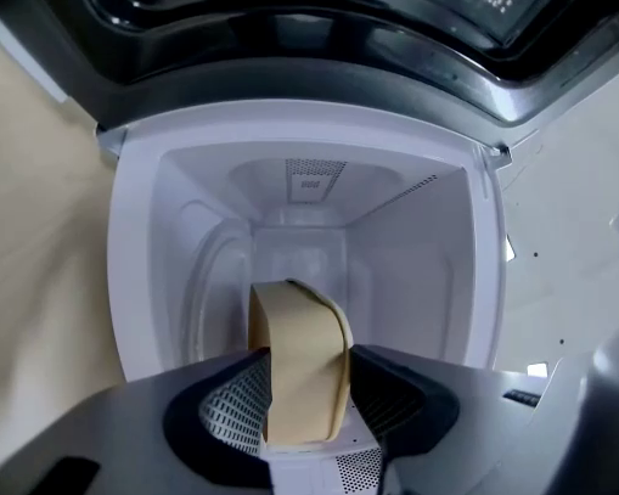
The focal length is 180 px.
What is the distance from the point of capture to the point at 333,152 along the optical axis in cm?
9.2

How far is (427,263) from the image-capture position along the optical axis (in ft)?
0.432

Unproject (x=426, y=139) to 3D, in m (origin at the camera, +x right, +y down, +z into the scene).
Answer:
(0.065, -0.062, 0.086)

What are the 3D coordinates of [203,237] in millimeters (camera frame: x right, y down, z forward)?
(-81, -8, 129)

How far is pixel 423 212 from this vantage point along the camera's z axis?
0.440 ft

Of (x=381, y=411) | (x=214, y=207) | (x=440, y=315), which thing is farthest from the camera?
(x=214, y=207)

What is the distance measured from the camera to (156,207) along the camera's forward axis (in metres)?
0.076

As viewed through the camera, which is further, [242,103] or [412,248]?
[412,248]

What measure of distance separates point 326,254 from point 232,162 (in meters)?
0.269

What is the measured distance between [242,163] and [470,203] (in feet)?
0.459

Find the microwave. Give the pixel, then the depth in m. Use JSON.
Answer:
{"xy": [161, 254], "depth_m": 0.080}

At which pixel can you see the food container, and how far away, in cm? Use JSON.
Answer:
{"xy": [296, 314], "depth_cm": 10.0}

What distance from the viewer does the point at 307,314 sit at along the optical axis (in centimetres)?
10.0

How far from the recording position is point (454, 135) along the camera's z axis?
8.0 centimetres

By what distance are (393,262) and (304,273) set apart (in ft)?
0.613

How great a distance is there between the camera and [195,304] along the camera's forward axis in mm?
107

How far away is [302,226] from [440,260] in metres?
0.251

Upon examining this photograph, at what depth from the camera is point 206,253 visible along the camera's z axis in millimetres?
131

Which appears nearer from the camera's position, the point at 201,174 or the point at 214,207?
the point at 201,174
